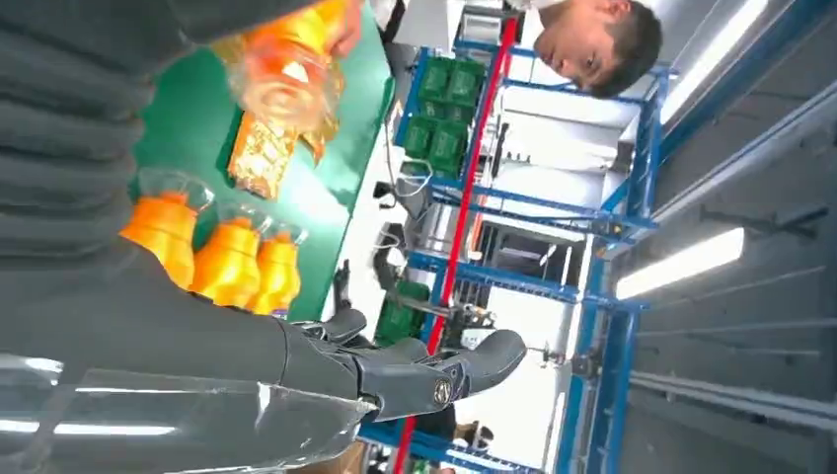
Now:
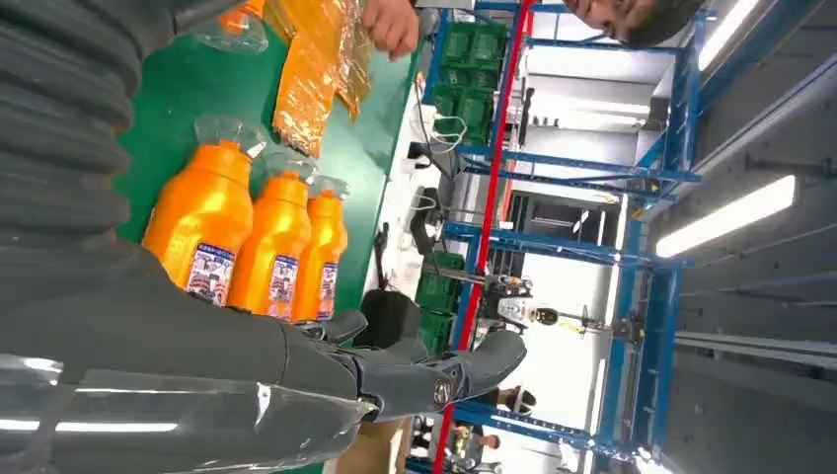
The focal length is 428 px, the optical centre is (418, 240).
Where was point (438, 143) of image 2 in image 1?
[405, 184]
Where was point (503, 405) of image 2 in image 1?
[461, 439]
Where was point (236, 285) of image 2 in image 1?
hidden
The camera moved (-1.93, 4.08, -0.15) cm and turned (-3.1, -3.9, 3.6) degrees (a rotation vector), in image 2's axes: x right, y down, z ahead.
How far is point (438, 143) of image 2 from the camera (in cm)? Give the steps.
Same point in image 1: (405, 184)
Lens distortion: small
Without the rotation = (405, 184) rotated by (3.1, 3.9, -3.6) degrees = (430, 160)
Shift in y = 160 − 143 = 17 px
Pixels from centre = 160 − 240 = -80 px
Depth = (focal length × move down − pixels from centre × move ahead) ÷ shift = (428 × 4.08 − (-80) × (-0.15)) ÷ 17 = (1746.24 − 12) ÷ 17 = 1734.24 ÷ 17 = 102.0 cm
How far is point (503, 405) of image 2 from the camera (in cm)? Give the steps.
Same point in image 1: (461, 439)
Lens distortion: small
Without the rotation = (461, 439) rotated by (3.1, 3.9, -3.6) degrees = (501, 409)
Shift in y = 409 − 405 = 4 px, too small to triangulate
Estimated depth ≈ 310.1 cm
